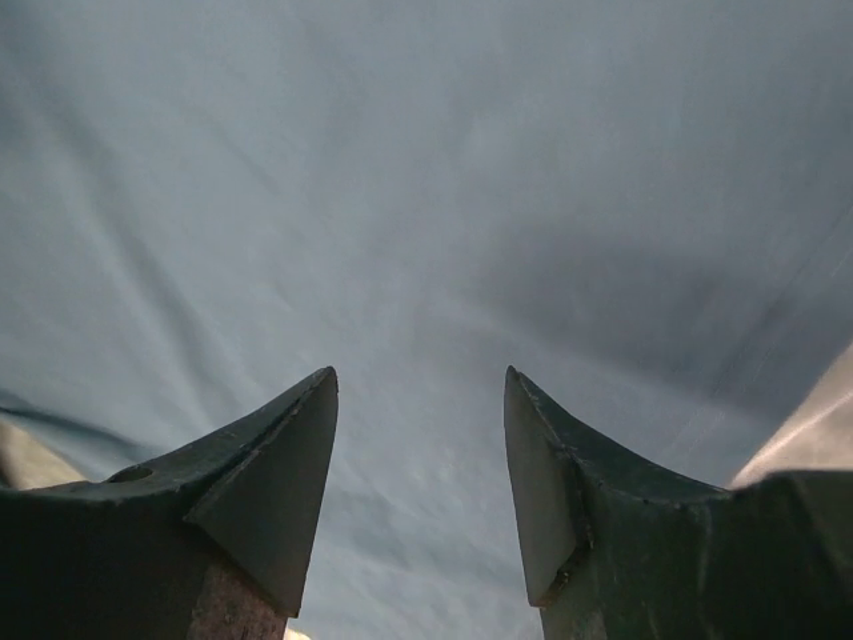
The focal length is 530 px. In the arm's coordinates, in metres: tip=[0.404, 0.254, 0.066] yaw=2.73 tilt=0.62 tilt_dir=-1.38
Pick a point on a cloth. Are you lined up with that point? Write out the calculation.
Cloth: pixel (427, 175)
Where the gripper would land if it went straight down: (474, 321)
Error right in the image ≈ -0.018 m
Error up in the image ≈ 0.051 m
Image right, in the arm's axes = (cos(yaw), sin(yaw)) = (cos(2.73), sin(2.73)) = (-0.916, 0.400)
Image up, in the arm's axes = (-sin(yaw), cos(yaw)) = (-0.400, -0.916)
Move = error right · image right + error up · image up = -0.018 · (-0.916, 0.400) + 0.051 · (-0.400, -0.916) = (-0.004, -0.054) m
Goal = tip + move = (0.404, 0.254) + (-0.004, -0.054) = (0.400, 0.200) m
Distance to move = √((-0.004)² + (-0.054)²) = 0.054 m
Lined up (within 0.02 m)? 0.054 ≥ 0.02, so no
